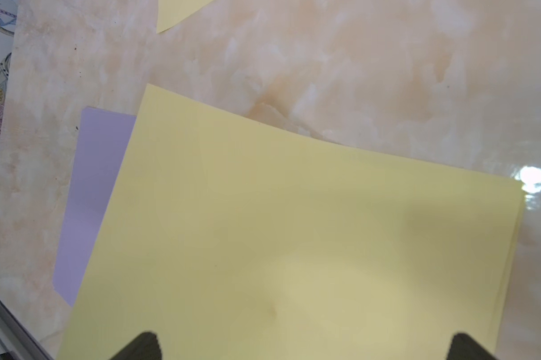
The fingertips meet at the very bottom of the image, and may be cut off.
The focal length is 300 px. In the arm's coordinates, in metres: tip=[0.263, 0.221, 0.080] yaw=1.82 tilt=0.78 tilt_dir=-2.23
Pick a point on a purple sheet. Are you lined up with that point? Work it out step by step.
Purple sheet: at (106, 126)
Where the gripper would land, going straight down: (377, 307)
Gap right in the picture ≈ -0.291 m
Gap up in the picture ≈ 0.134 m
Picture right, in the arm's axes = (cos(yaw), sin(yaw)) = (cos(1.82), sin(1.82)) = (-0.247, 0.969)
Picture up, in the arm's axes = (-sin(yaw), cos(yaw)) = (-0.969, -0.247)
Move = gap right * picture right + gap up * picture up = -0.291 * (-0.247, 0.969) + 0.134 * (-0.969, -0.247) = (-0.058, -0.315) m
Target = tip + move = (0.263, 0.221) + (-0.058, -0.315) = (0.205, -0.094) m
Length of the move = sqrt((-0.058)^2 + (-0.315)^2) = 0.320 m
Lined up (within 0.02 m)? 0.320 >= 0.02, so no
